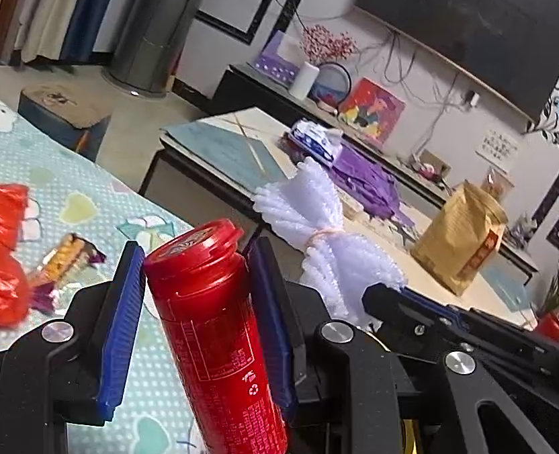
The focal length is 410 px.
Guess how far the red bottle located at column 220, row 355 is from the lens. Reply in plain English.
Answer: From the viewpoint of this photo, the red bottle located at column 220, row 355 is 0.115 metres away.
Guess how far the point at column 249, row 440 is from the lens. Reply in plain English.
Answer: From the viewpoint of this photo, the point at column 249, row 440 is 0.127 metres away.
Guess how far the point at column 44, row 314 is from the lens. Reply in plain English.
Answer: From the viewpoint of this photo, the point at column 44, row 314 is 0.235 metres away.
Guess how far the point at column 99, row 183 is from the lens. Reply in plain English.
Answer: From the viewpoint of this photo, the point at column 99, row 183 is 0.383 metres away.
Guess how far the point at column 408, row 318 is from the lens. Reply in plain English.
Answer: From the viewpoint of this photo, the point at column 408, row 318 is 0.202 metres away.
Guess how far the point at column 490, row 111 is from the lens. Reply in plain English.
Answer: From the viewpoint of this photo, the point at column 490, row 111 is 2.076 metres away.
